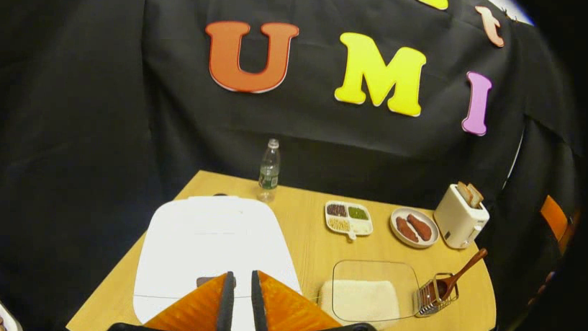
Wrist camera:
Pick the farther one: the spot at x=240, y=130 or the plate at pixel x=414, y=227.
spot at x=240, y=130
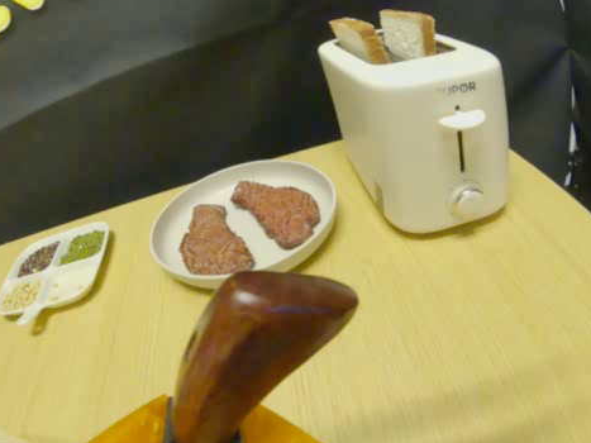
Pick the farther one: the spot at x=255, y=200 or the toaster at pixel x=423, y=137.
spot at x=255, y=200
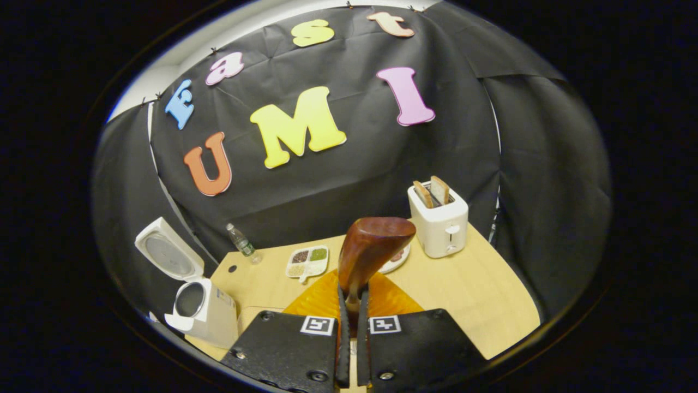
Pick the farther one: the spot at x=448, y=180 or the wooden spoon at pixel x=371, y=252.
spot at x=448, y=180
